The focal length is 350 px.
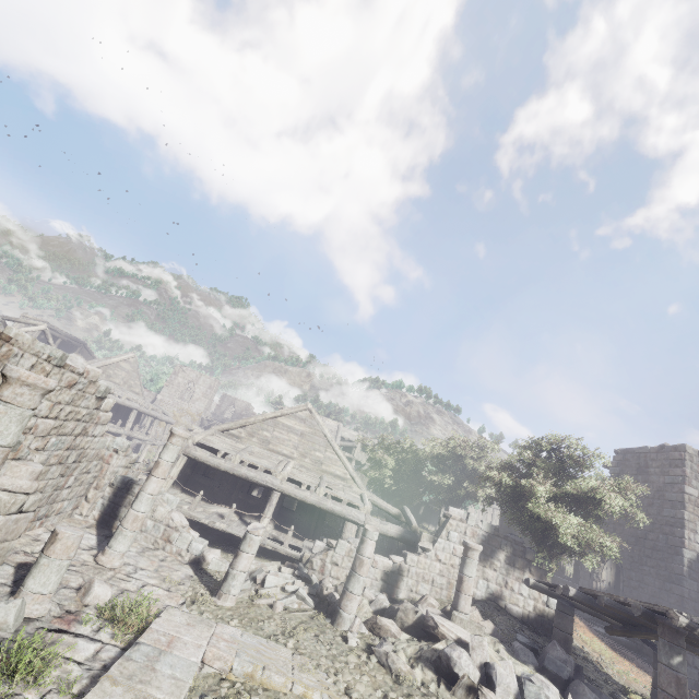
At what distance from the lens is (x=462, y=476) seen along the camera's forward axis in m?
28.1

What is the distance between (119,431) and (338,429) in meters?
20.5

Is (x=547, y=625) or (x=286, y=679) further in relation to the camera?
(x=547, y=625)

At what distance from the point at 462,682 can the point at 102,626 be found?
26.3 ft

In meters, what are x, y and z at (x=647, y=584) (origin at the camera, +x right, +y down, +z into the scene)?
(14.66, 11.60, 17.22)

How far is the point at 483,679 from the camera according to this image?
845cm

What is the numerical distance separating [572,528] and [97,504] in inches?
706

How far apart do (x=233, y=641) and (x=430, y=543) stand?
341 inches

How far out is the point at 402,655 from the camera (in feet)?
30.0

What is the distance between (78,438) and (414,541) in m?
13.4

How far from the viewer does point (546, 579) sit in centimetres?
1397

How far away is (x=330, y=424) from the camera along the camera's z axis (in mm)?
40344

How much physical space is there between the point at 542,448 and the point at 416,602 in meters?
9.31

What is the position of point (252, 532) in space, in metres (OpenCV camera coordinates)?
(-2.93, 5.55, 10.61)

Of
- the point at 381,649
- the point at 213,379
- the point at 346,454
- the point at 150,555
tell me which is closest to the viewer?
the point at 381,649

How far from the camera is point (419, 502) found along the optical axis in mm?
40969

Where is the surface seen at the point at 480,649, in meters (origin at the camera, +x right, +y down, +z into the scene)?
(3.40, 7.82, 9.12)

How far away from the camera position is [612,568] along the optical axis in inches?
789

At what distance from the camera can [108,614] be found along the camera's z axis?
749 centimetres

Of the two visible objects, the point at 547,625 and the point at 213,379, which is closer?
the point at 547,625

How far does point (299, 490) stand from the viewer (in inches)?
620

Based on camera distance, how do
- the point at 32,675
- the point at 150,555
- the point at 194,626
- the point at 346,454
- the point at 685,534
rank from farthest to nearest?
the point at 346,454 → the point at 685,534 → the point at 150,555 → the point at 194,626 → the point at 32,675

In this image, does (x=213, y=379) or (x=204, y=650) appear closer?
(x=204, y=650)
